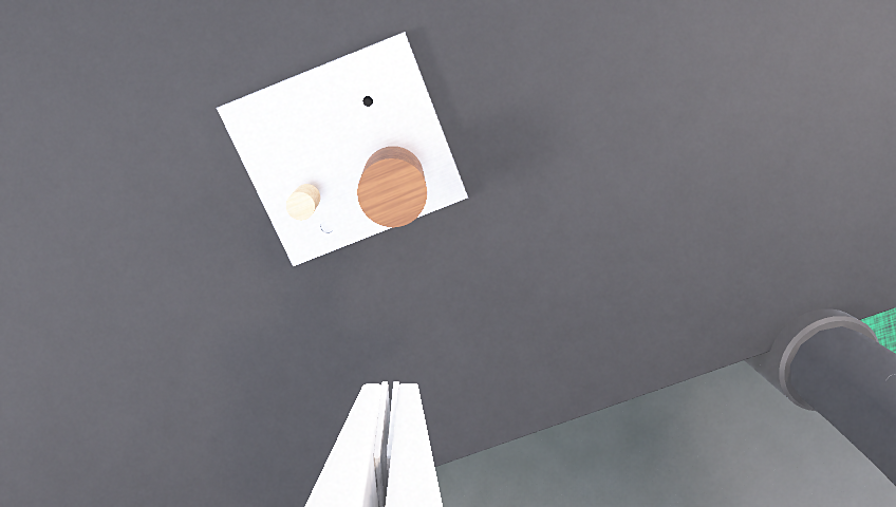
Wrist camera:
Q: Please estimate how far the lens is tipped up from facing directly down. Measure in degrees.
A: 17
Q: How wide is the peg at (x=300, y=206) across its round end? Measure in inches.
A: 0.8
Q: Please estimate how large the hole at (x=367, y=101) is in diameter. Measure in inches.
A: 0.3
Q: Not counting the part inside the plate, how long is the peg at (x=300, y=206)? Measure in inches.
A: 1.3
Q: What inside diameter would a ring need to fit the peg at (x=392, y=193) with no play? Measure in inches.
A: 1.8
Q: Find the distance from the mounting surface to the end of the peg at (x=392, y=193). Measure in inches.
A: 2.6
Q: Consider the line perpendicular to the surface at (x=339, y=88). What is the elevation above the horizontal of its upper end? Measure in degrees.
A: 90
